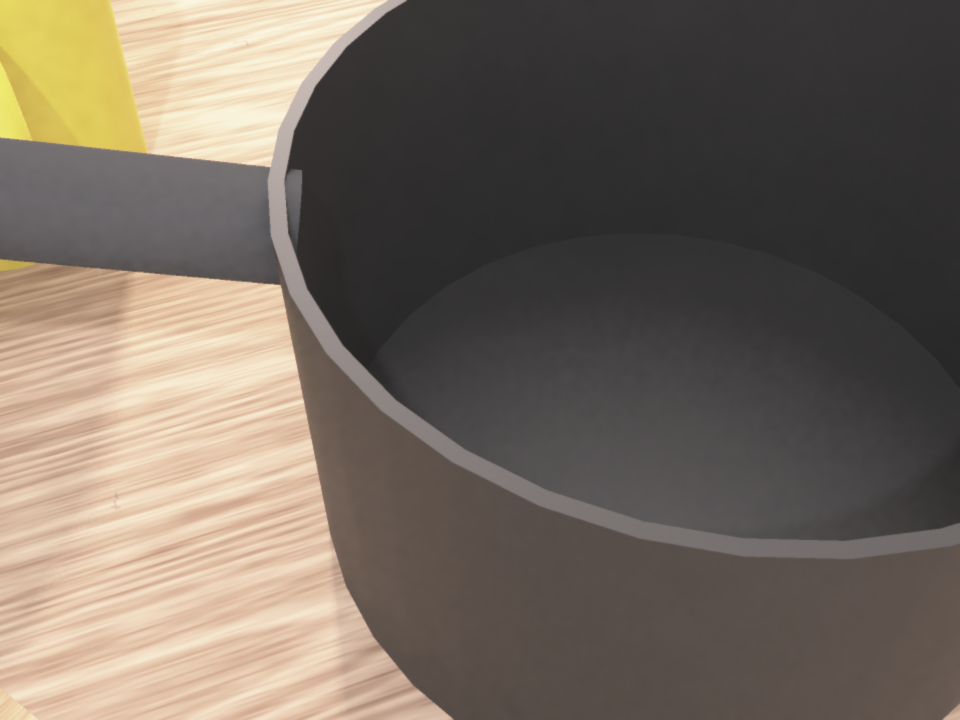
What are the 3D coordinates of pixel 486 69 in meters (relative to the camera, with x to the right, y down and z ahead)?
(0.002, -0.069, 0.293)

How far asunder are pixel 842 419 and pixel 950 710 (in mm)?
76

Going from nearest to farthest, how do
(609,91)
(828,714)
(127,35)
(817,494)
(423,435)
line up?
1. (423,435)
2. (828,714)
3. (817,494)
4. (609,91)
5. (127,35)

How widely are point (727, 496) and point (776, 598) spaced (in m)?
0.109

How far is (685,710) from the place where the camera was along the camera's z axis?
21.2 centimetres

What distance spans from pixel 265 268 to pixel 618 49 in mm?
123

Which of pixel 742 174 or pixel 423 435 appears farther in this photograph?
pixel 742 174

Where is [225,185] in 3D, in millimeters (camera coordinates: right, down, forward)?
(-46, -31, 221)

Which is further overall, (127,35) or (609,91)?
(127,35)

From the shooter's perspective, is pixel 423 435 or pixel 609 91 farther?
pixel 609 91

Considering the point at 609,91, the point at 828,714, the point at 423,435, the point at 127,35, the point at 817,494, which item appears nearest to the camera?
the point at 423,435

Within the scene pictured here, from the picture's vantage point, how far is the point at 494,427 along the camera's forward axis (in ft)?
0.991

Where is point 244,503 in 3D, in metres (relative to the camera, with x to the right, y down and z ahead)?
(-0.056, 0.034, 0.292)

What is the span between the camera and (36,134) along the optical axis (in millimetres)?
317

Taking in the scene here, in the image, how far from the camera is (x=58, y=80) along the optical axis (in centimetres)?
31.3

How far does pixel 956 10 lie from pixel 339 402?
0.544 ft

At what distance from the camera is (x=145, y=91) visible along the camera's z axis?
15.60 inches

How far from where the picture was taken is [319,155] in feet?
0.825

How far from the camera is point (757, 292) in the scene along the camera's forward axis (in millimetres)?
334

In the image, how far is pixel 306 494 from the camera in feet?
0.963

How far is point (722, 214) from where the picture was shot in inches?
13.38

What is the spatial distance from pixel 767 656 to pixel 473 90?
6.16 inches

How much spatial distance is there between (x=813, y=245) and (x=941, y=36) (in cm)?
7.3
